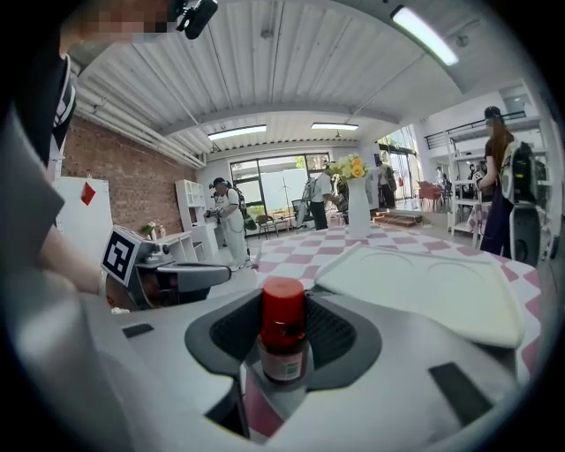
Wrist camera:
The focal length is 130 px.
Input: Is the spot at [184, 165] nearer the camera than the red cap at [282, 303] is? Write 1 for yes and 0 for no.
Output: 0
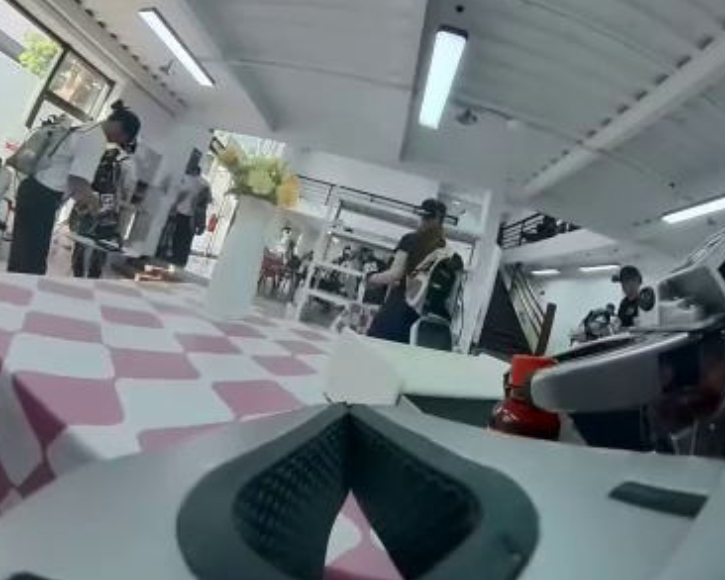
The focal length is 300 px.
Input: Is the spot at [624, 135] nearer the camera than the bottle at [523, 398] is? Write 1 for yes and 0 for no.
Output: 0
